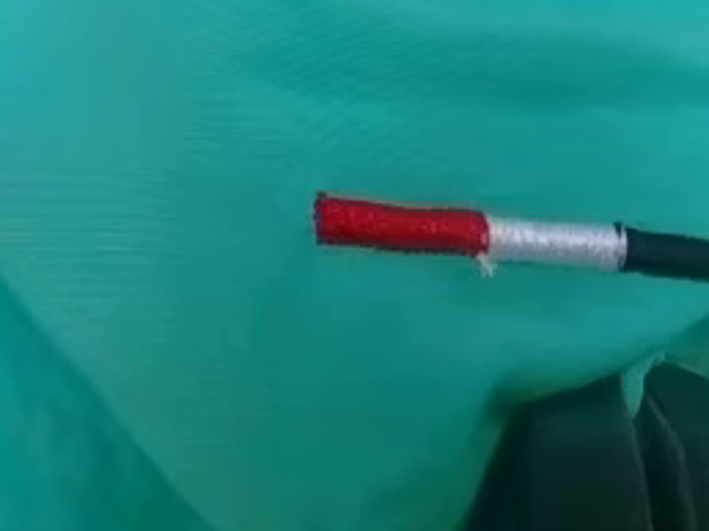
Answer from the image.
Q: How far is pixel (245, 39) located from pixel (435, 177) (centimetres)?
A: Close to 2.1 cm.
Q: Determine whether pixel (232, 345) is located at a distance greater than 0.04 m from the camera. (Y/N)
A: Y
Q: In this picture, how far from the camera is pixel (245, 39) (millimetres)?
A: Its depth is about 100 mm.
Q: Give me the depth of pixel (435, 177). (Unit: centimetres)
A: 9.6 cm or so.
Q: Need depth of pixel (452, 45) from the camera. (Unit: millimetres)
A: It's 102 mm away.
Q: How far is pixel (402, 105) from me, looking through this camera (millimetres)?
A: The depth is 98 mm.
